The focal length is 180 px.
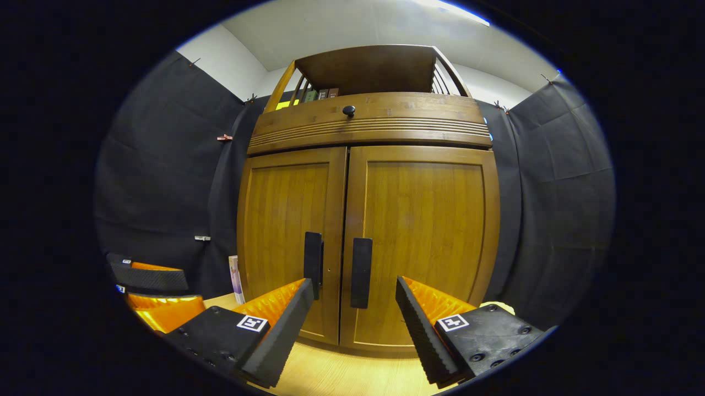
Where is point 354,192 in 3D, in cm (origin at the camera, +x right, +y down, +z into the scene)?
(0.1, -1.9, 30.2)

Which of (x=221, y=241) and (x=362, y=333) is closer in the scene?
(x=362, y=333)

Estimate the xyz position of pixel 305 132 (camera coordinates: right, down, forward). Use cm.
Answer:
(-10.4, -17.0, 34.1)

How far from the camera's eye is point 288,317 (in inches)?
3.20

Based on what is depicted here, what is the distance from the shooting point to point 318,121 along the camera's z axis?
1.111 feet

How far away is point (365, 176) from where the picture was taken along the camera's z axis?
29.9 cm

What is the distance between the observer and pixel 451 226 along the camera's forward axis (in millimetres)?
253

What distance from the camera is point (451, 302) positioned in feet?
0.27

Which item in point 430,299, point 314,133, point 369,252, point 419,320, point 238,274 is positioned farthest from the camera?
point 238,274

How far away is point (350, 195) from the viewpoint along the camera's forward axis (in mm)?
303

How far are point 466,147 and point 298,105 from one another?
395 millimetres

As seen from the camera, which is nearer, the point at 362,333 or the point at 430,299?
the point at 430,299

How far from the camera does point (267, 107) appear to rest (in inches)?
16.43

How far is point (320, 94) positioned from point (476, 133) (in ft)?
2.20

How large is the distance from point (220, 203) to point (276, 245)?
755mm

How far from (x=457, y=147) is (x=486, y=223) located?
0.16m

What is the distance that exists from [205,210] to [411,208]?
101.1cm

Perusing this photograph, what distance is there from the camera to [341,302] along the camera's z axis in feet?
0.96

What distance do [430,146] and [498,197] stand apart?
0.533 ft

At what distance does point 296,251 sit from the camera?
319mm

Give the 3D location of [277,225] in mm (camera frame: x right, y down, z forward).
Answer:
(-157, 53, 334)

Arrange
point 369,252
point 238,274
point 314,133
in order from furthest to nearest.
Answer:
point 238,274
point 314,133
point 369,252
